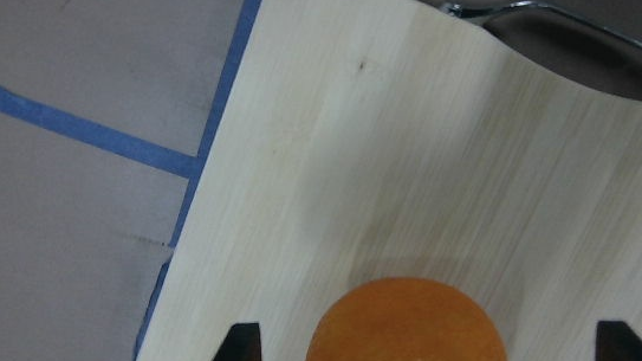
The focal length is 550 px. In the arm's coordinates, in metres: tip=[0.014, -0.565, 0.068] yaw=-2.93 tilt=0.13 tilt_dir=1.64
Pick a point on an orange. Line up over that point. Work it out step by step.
Orange: pixel (404, 350)
Spot straight below the gripper: (421, 325)
Gap right in the image ≈ -0.005 m
Gap up in the image ≈ -0.005 m
Image right, in the arm's axes = (cos(yaw), sin(yaw)) = (cos(-2.93), sin(-2.93)) = (-0.978, -0.210)
Image up, in the arm's axes = (-sin(yaw), cos(yaw)) = (0.210, -0.978)
Move = gap right × image right + gap up × image up = -0.005 × (-0.978, -0.210) + (-0.005) × (0.210, -0.978) = (0.004, 0.006) m
Target = tip + move = (0.014, -0.565) + (0.004, 0.006) = (0.018, -0.559) m
Distance to move = √(0.004² + 0.006²) = 0.007 m
Lined up already (within 0.02 m)? 0.007 < 0.02, so yes
